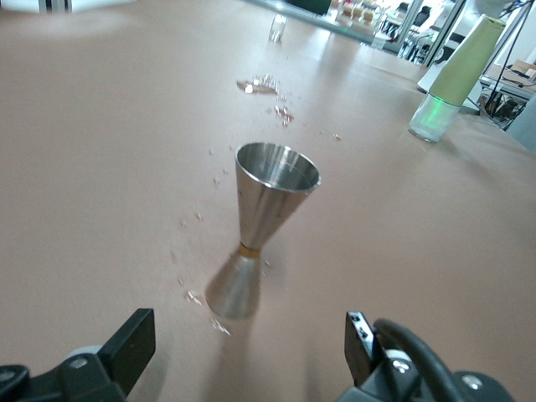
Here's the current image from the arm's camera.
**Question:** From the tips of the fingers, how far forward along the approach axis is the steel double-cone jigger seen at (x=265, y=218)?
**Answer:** 1.4 centimeters

